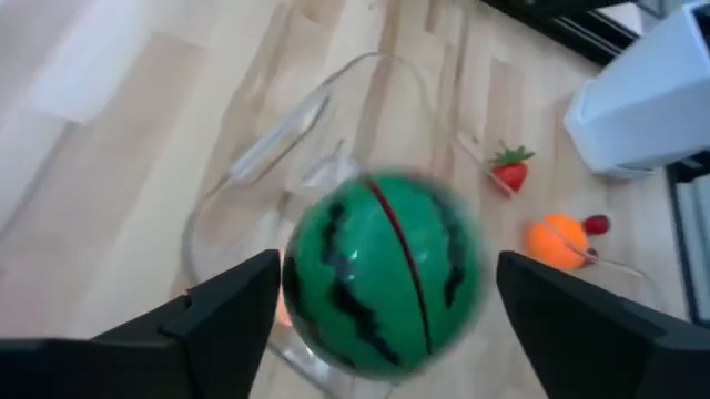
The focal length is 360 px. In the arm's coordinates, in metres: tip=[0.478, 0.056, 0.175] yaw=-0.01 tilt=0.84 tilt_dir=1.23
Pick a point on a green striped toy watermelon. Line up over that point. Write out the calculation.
Green striped toy watermelon: pixel (382, 272)
Spot straight below the gripper: (391, 265)
Gap right in the picture ≈ -0.009 m
Gap up in the picture ≈ -0.007 m
Picture right, in the arm's axes = (cos(yaw), sin(yaw)) = (cos(-0.01), sin(-0.01)) = (1.000, -0.010)
Picture up, in the arm's axes = (-sin(yaw), cos(yaw)) = (0.010, 1.000)
Move = gap right × picture right + gap up × picture up = -0.009 × (1.000, -0.010) + (-0.007) × (0.010, 1.000) = (-0.009, -0.007) m
Target = tip + move = (0.478, 0.056) + (-0.009, -0.007) = (0.469, 0.049) m
Distance to move = √((-0.009)² + (-0.007)²) = 0.011 m
Lined up already (within 0.02 m)? 0.011 < 0.02, so yes
